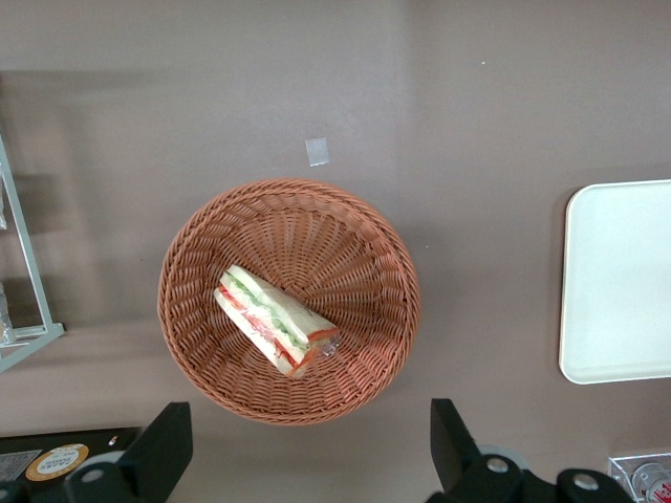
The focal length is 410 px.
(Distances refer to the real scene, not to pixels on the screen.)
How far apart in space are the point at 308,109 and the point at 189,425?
406 mm

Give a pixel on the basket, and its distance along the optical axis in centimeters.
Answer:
[210,252], 48.7 centimeters

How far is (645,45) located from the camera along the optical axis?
0.469m

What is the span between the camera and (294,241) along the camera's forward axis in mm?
491

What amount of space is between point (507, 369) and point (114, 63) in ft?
2.017

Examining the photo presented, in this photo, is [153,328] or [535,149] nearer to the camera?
[535,149]

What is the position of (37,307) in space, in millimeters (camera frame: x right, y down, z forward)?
(-383, 64, 513)

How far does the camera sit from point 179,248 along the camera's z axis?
44.9 centimetres

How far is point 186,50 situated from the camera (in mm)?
458

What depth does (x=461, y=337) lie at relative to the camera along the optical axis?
0.534 meters

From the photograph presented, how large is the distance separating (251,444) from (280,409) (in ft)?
0.353

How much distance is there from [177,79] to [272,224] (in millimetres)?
197

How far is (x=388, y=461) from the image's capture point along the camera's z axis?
1.867 feet

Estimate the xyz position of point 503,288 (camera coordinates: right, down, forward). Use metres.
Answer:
(0.213, 0.040, 0.522)

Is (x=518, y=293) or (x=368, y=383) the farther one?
(x=518, y=293)

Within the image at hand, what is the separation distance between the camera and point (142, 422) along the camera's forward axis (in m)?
0.549

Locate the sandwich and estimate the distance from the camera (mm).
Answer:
(277, 332), 416 mm

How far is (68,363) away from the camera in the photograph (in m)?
0.530

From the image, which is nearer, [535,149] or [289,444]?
[535,149]
